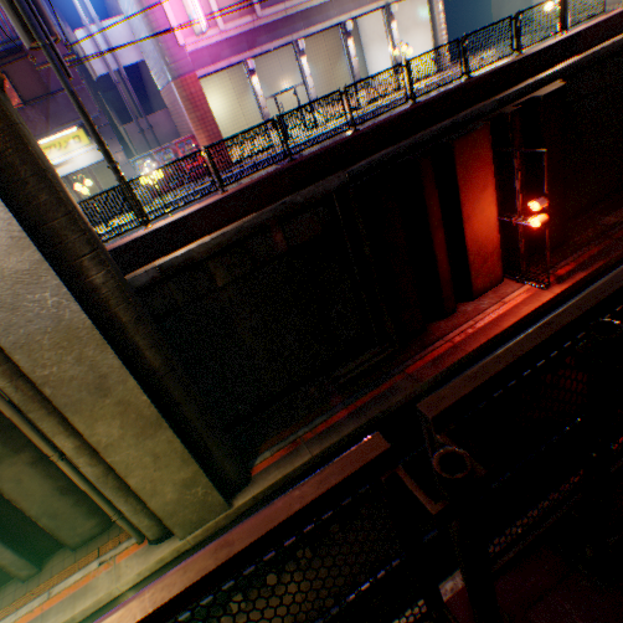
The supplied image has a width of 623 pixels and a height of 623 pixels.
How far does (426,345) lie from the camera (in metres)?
14.0

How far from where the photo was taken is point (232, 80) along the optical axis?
84.6 feet

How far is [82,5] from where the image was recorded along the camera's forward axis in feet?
72.5

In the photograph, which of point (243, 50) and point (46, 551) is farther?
point (243, 50)

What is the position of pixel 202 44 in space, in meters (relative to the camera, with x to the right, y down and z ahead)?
(-5.00, -12.28, 17.97)

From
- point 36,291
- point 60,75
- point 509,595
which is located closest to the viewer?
point 509,595

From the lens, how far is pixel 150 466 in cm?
948

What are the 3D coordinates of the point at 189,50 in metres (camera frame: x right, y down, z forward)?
(-5.58, -11.92, 17.84)

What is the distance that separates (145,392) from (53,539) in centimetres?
679

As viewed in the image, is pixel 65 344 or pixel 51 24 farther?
pixel 51 24

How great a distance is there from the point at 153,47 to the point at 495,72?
49.4 ft

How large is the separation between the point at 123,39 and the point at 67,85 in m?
15.5

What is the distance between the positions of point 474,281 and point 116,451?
1276cm

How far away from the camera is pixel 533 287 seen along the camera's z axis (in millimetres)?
14699

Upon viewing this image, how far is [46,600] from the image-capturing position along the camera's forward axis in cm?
1056

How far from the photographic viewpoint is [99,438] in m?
8.66

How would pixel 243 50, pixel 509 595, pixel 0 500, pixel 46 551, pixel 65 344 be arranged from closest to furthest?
pixel 509 595, pixel 65 344, pixel 0 500, pixel 46 551, pixel 243 50

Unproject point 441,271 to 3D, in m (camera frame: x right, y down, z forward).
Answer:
(4.50, -1.41, 13.88)

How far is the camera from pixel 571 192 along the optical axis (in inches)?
658

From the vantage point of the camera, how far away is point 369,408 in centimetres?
1244

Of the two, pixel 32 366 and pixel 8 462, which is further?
pixel 8 462

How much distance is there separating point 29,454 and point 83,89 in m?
14.3

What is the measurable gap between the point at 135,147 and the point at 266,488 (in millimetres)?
20448
